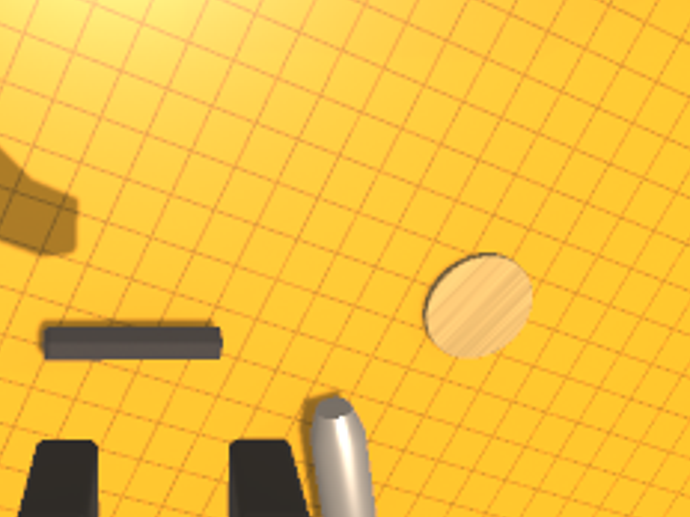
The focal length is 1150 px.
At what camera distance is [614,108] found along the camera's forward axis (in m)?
0.256

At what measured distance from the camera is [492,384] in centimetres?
27.7

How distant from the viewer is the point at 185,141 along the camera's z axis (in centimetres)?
22.4

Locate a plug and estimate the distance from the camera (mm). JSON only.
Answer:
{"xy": [346, 482], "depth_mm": 258}

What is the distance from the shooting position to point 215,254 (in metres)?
0.237

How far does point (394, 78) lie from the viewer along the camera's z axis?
235 mm

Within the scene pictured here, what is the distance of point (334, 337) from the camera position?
256 mm

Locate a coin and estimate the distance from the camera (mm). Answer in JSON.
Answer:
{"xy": [477, 304], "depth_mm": 263}
